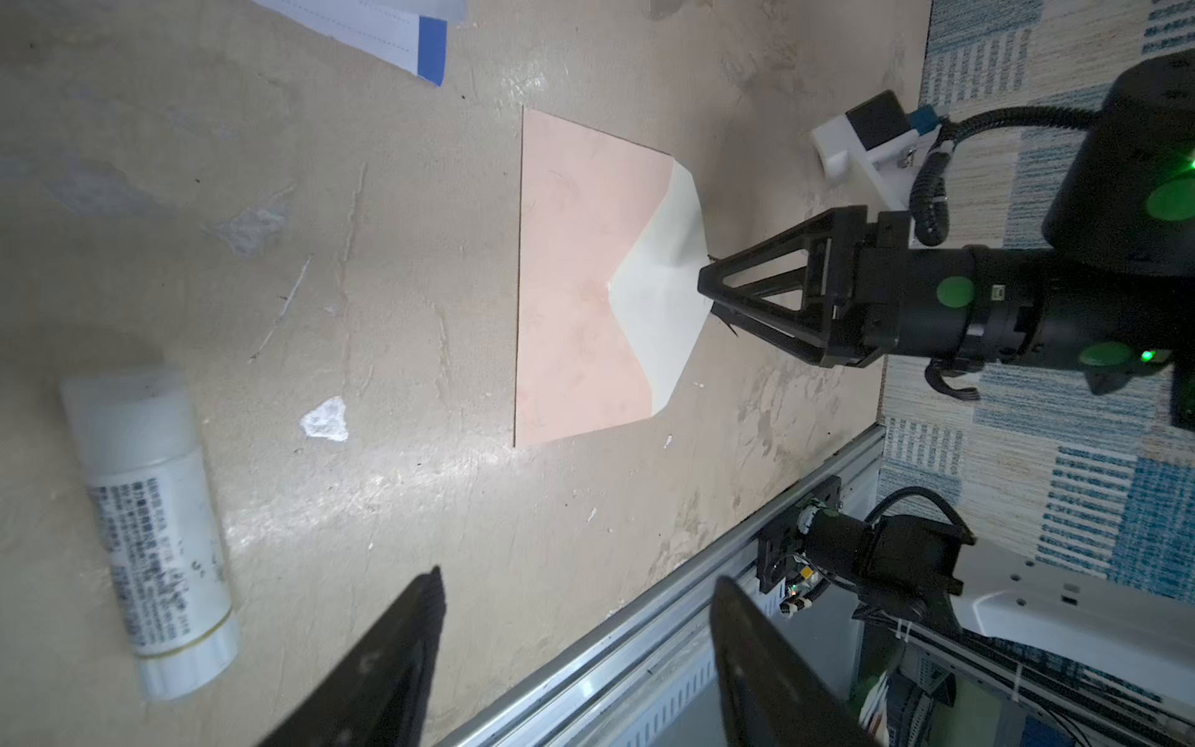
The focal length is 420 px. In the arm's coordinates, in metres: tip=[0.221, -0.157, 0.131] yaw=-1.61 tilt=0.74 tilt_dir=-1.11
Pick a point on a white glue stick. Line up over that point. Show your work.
White glue stick: pixel (131, 416)
Spot straight below the gripper: (399, 452)
Offset right in the image: about -0.078 m
Offset up in the image: about 0.033 m
Image right, in the arm's axes = (cos(yaw), sin(yaw)) = (cos(-1.61), sin(-1.61)) = (-0.039, -0.999)
Image up, in the arm's axes = (-sin(yaw), cos(yaw)) = (0.999, -0.039)
Move = offset right * image right + offset up * image up = -0.078 * (-0.039, -0.999) + 0.033 * (0.999, -0.039) = (0.036, 0.077) m
Target = tip + move = (0.221, -0.157) + (0.036, 0.077) = (0.257, -0.080) m
Distance to move = sqrt(0.036^2 + 0.077^2) = 0.085 m
Already lined up (within 0.02 m)? 0.085 >= 0.02, so no
